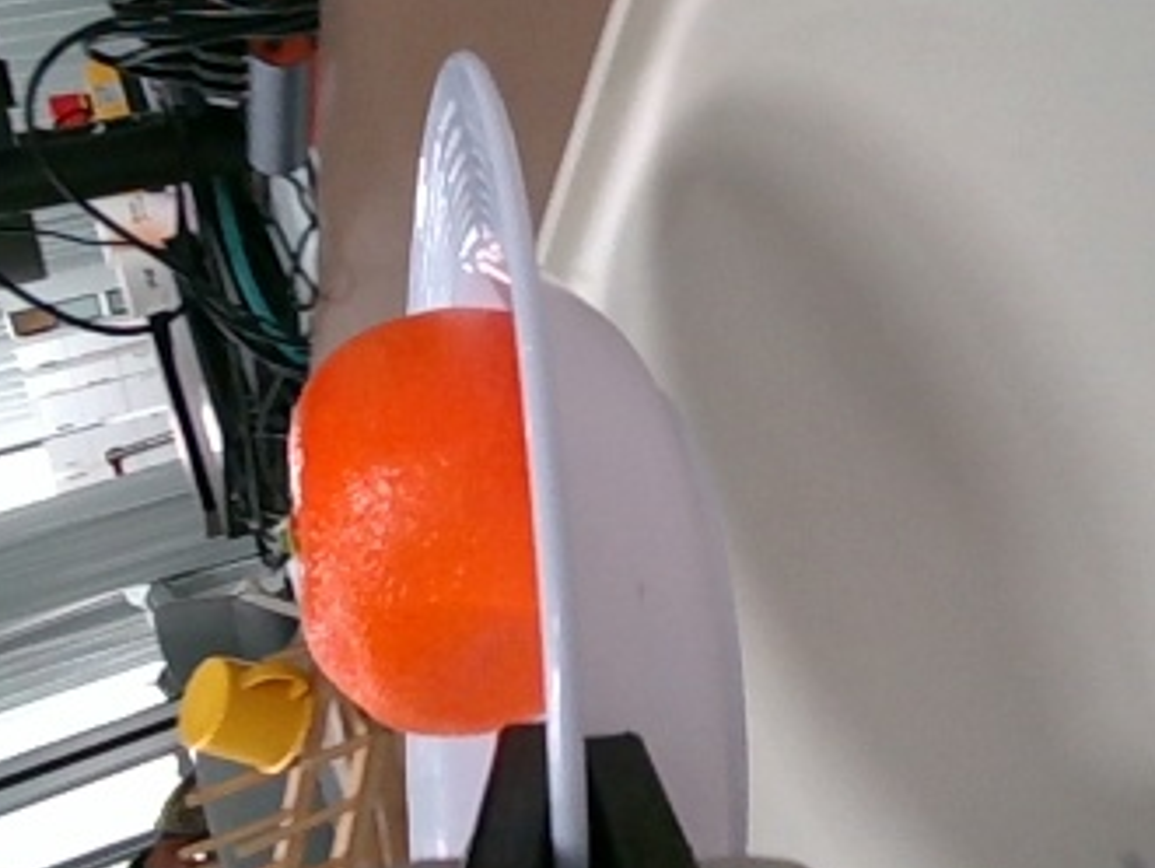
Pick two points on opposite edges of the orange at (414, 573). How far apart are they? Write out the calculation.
True size ≈ 6.1 cm
Edge pixels: (397, 320), (426, 732)
Size in the image = sqrt((426 - 397)^2 + (732 - 320)^2) = 413 px
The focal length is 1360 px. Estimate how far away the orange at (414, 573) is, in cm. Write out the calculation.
Distance from the camera = focal length * true size / size in the image = 1360 * 6.1 / 413 = 20.1 cm
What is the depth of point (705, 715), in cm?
17.0
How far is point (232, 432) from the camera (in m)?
1.03
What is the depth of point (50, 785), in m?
1.23
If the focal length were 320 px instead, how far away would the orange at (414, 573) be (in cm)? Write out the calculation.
Distance from the camera = focal length * true size / size in the image = 320 * 6.1 / 413 = 4.7 cm
